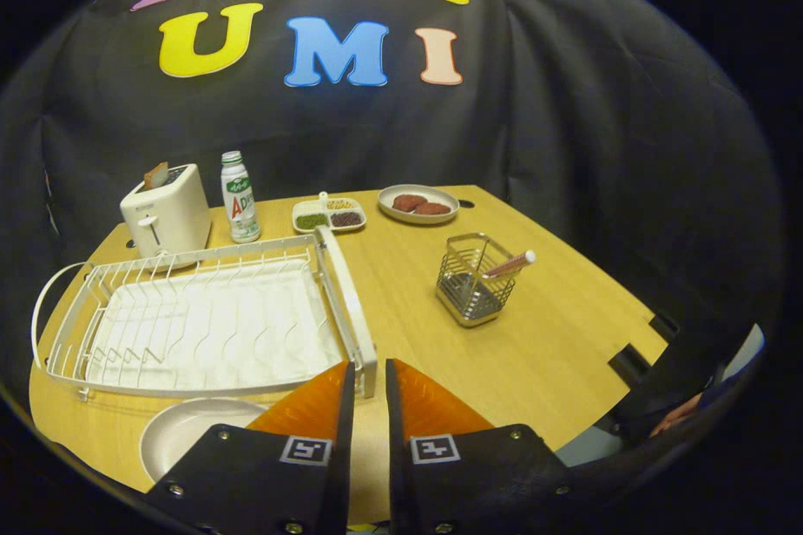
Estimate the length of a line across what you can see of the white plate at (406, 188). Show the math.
Physical size ~ 19.5 cm
Opposite edges: (378, 204), (457, 204)
Size in the image = 457 - 378 = 79 px
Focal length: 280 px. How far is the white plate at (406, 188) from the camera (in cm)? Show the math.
Distance = focal length * physical size / size in the image = 280 * 19.5 / 79 = 69.1 cm
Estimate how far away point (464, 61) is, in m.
0.781
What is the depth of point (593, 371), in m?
0.249
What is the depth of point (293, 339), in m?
0.314
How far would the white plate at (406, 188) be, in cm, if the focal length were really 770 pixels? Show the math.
Distance = focal length * physical size / size in the image = 770 * 19.5 / 79 = 190.1 cm
